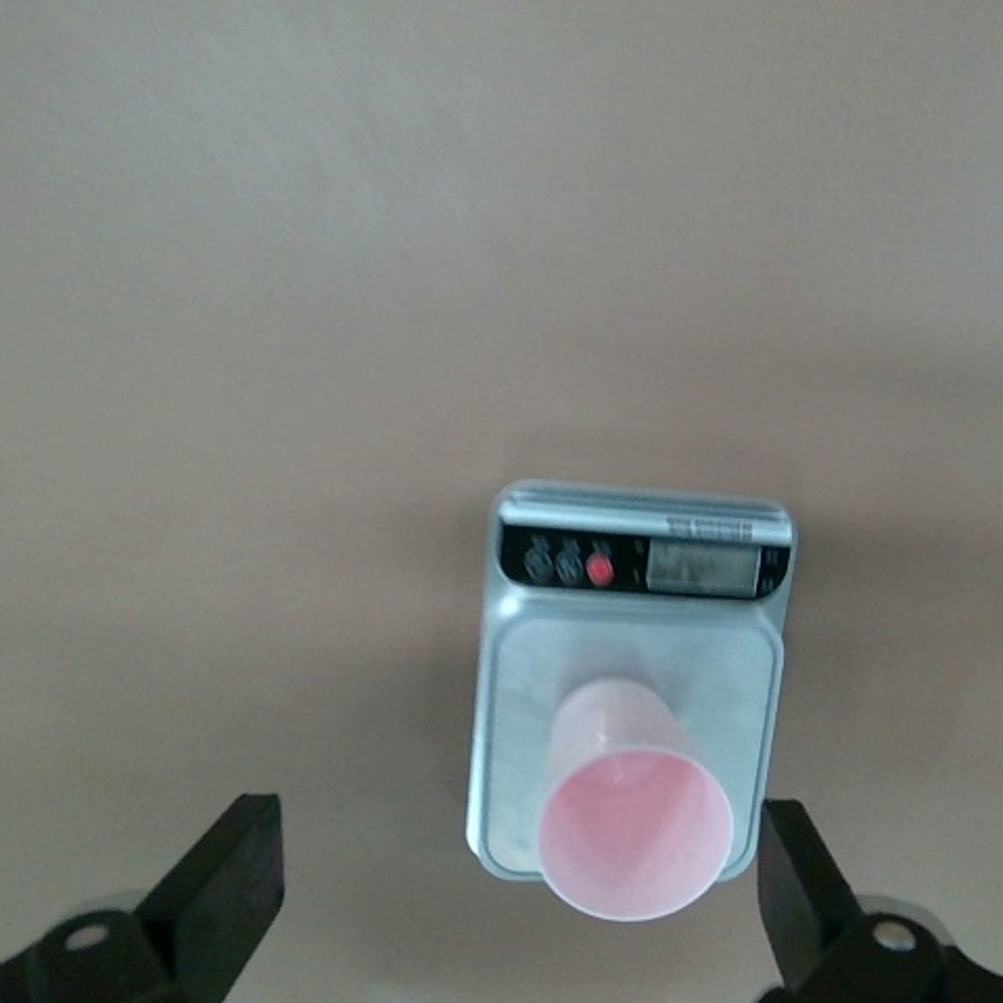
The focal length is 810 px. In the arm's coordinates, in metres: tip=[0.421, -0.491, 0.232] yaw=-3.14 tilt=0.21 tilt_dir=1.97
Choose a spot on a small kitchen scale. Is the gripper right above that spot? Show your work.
Small kitchen scale: pixel (659, 590)
Going straight down, the gripper lands at: (511, 511)
Gap right in the image ~ 0.070 m
Gap up in the image ~ -0.043 m
Image right, in the arm's axes = (cos(yaw), sin(yaw)) = (cos(-3.14), sin(-3.14)) = (-1.000, -0.002)
Image up, in the arm's axes = (-sin(yaw), cos(yaw)) = (0.002, -1.000)
Move = gap right * image right + gap up * image up = 0.070 * (-1.000, -0.002) + (-0.043) * (0.002, -1.000) = (-0.070, 0.043) m
Target = tip + move = (0.421, -0.491) + (-0.070, 0.043) = (0.351, -0.448) m
Length of the move = sqrt((-0.070)**2 + 0.043**2) = 0.082 m
Lined up (within 0.02 m)? 0.082 >= 0.02, so no
